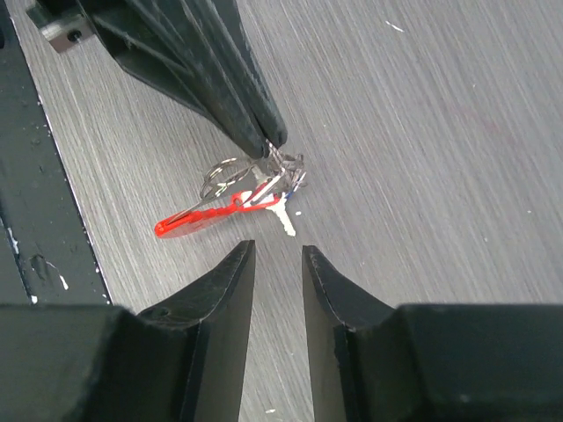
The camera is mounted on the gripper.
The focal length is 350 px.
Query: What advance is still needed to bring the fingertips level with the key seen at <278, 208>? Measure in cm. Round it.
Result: 14 centimeters
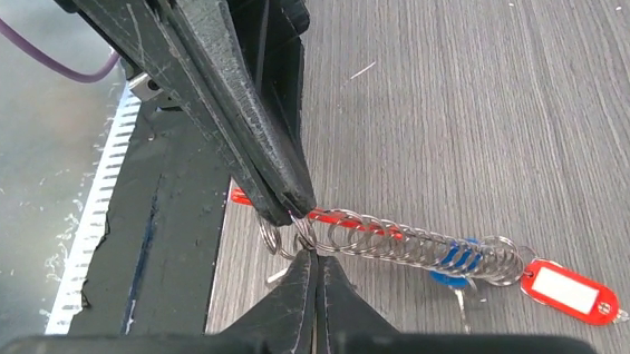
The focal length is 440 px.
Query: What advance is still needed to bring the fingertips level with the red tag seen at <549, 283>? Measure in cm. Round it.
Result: 3 centimeters
